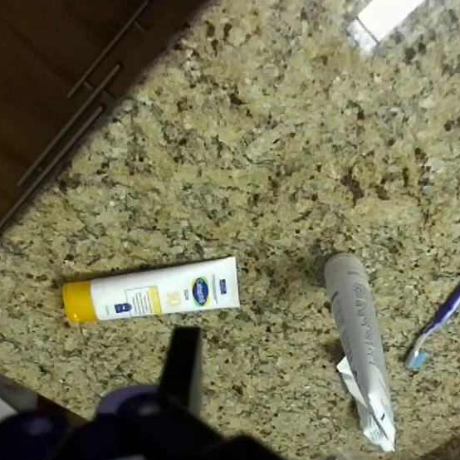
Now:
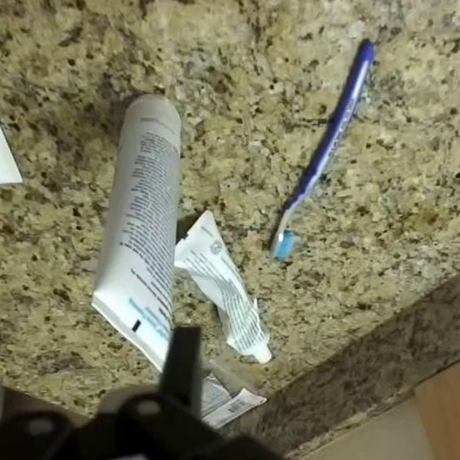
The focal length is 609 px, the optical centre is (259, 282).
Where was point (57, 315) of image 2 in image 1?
[229, 405]
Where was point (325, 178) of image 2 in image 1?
[455, 312]
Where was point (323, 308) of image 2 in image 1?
[435, 408]
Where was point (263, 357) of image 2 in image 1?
[388, 447]
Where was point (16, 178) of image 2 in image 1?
[235, 304]
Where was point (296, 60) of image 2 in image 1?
[448, 234]
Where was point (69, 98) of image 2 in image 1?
[288, 253]
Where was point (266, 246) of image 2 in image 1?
[402, 359]
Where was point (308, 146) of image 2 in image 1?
[446, 290]
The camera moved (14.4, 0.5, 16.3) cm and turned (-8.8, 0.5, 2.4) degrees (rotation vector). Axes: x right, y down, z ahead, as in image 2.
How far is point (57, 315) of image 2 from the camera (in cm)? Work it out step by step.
In image 1: (229, 405)
Lens distortion: small
Without the rotation = (229, 405) rotated by (8.8, -0.5, -2.4) degrees = (227, 311)
Shift in x = 227 - 57 = 170 px
Pixels from centre = 227 - 259 = -32 px
Depth = (focal length × move right - pixels from centre × move ahead) / shift = (609 × 14.4 - (-32) × 16.3) / 170 = (8769.6 - (-521.6)) / 170 = 9291.2 / 170 = 54.7 cm
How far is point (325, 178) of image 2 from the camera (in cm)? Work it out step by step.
In image 1: (455, 312)
Lens distortion: small
Without the rotation = (455, 312) rotated by (8.8, -0.5, -2.4) degrees = (449, 210)
Shift in x = 449 - 325 = 124 px
Pixels from centre = 449 - 259 = 190 px
Depth = (focal length × move right - pixels from centre × move ahead) / shift = (609 × 14.4 - 190 × 16.3) / 124 = (8769.6 - 3097) / 124 = 5672.6 / 124 = 45.7 cm
